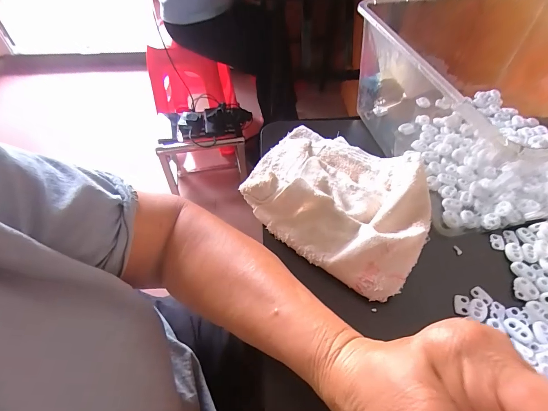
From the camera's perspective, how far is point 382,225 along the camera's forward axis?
30.8 centimetres

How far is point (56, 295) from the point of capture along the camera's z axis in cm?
19.7

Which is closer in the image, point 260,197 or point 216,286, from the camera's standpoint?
point 216,286

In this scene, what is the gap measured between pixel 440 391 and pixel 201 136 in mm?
1071

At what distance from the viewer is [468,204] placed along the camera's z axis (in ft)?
1.191

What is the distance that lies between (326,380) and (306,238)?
0.150 m

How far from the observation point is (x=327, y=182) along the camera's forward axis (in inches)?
13.57

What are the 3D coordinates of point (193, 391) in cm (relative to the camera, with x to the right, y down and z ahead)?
(-8.5, 19.8, 32.9)

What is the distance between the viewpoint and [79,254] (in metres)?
0.217

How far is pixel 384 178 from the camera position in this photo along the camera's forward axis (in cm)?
36.4

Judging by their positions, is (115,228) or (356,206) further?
(356,206)

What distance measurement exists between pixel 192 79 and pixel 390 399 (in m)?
1.545

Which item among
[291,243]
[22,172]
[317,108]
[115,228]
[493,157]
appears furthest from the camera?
[317,108]

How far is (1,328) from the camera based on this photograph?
0.169 m

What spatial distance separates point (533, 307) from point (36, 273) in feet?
1.306

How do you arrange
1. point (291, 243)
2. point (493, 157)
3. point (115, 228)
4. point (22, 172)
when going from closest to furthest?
point (22, 172) < point (115, 228) < point (291, 243) < point (493, 157)

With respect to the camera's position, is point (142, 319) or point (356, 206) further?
point (356, 206)

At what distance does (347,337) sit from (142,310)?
17.4 centimetres

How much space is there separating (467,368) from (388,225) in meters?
0.189

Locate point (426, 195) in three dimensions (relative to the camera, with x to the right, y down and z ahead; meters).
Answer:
(0.151, -0.010, 0.308)

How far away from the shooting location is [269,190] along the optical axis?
33.7 centimetres

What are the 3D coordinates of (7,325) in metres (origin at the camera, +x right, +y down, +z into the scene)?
(-0.147, 0.066, 0.172)

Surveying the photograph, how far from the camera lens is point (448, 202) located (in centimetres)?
36.0
